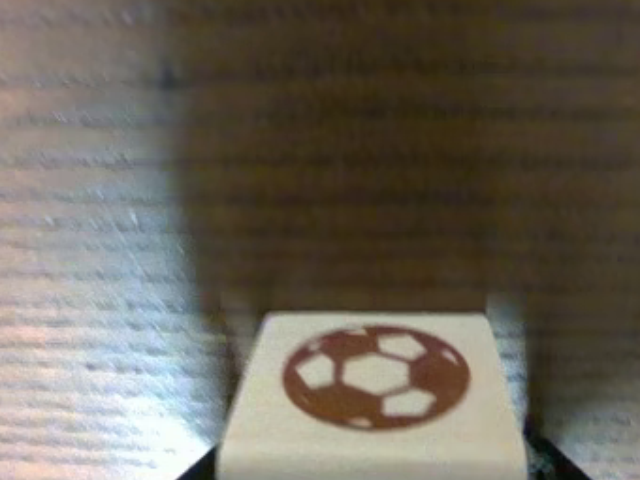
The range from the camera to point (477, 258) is 7.8 centimeters.
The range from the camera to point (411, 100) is 7.1 centimeters.
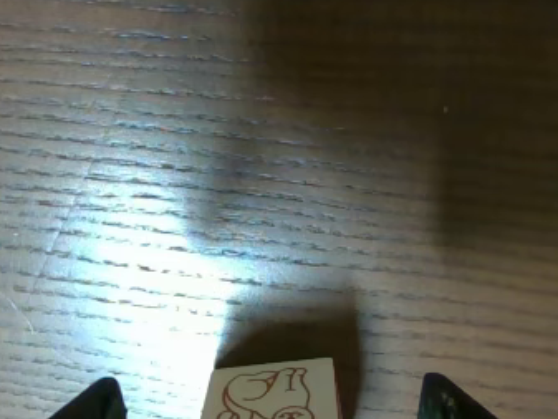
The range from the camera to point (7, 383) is 13.6 centimeters.
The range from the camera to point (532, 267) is 12.0 centimeters.
